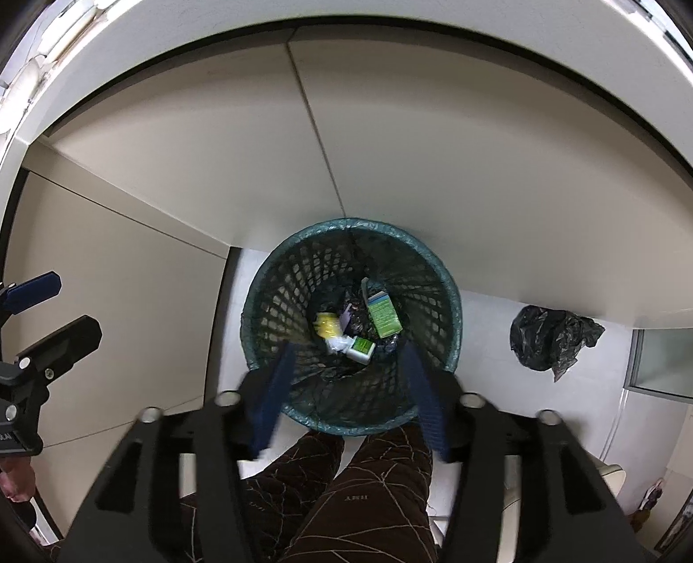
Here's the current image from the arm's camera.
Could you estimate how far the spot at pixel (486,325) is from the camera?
About 785 millimeters.
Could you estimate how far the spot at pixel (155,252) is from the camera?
About 504 millimeters.
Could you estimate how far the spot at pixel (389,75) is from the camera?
About 109 millimeters.
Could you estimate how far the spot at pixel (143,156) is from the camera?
About 233 millimeters.
